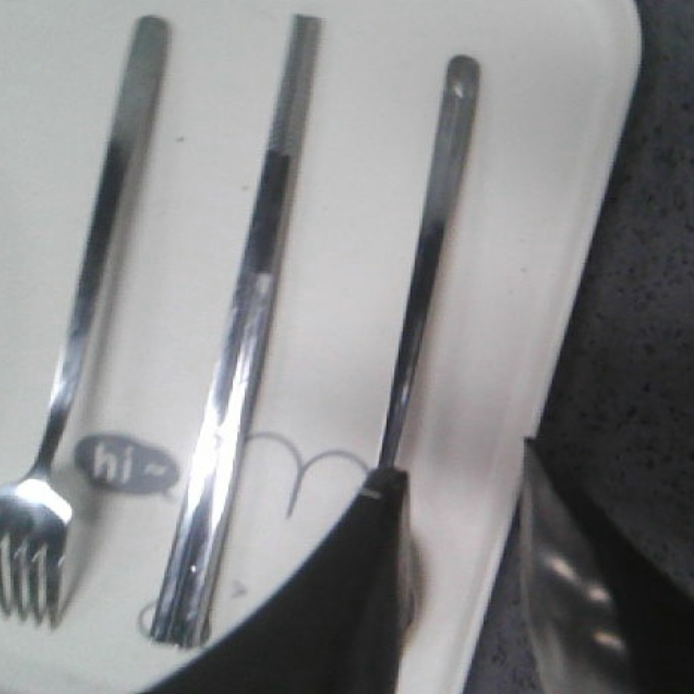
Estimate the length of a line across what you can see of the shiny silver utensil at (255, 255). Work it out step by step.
Physical size ≈ 18.6 cm
Edge pixels: (177, 644), (304, 17)
Apparent size = √((304 - 177)² + (644 - 17)²) = 640 px
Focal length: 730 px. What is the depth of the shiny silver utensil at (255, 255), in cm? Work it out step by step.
Depth = focal length · physical size / apparent size = 730 · 18.6 / 640 = 21.2 cm
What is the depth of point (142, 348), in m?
0.217
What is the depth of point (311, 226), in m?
0.216
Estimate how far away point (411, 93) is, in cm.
21.5
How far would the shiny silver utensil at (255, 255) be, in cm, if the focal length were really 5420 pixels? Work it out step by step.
Depth = focal length · physical size / apparent size = 5420 · 18.6 / 640 = 157.5 cm
